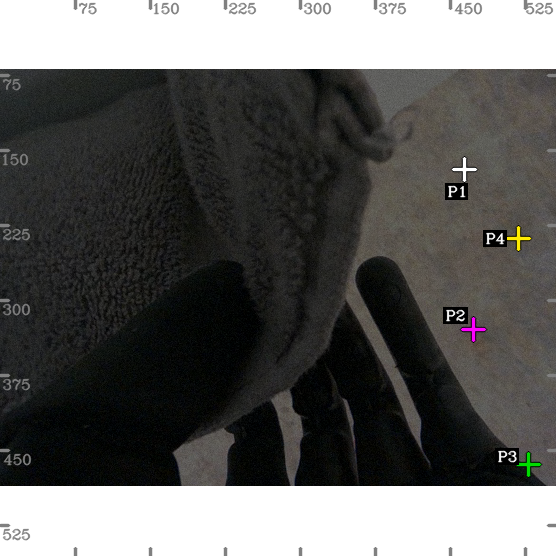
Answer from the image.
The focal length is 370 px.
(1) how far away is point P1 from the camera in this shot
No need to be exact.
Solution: Depth: 615 millimeters.
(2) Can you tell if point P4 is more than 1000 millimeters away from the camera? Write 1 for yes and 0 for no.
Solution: 0
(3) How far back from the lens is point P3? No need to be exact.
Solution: Approximately 609 millimeters.
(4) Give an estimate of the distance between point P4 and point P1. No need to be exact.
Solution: Close to 141 millimeters.
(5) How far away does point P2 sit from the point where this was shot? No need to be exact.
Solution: Roughly 622 millimeters.
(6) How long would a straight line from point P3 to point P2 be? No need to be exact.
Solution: Approximately 230 millimeters.
